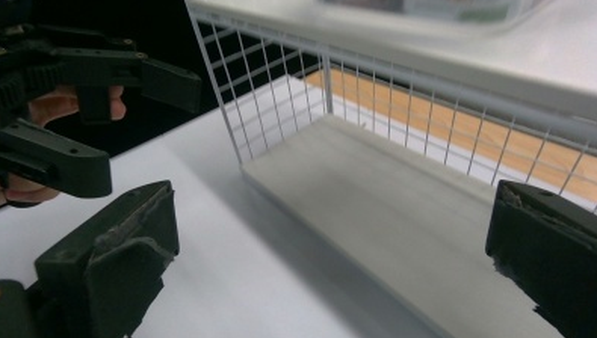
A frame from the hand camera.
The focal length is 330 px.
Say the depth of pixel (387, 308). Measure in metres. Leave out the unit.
0.258

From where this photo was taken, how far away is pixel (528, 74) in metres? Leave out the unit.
0.108

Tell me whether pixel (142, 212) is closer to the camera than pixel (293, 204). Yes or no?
yes

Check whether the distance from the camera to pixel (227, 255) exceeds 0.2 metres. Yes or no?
yes

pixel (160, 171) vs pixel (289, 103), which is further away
pixel (289, 103)

